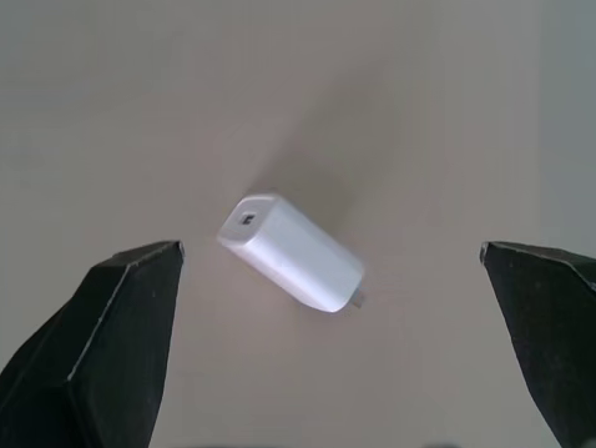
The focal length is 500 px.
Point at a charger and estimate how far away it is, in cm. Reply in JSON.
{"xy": [291, 253], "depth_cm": 20.9}
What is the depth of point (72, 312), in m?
0.067
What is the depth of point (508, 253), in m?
0.095
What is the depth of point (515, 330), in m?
0.091
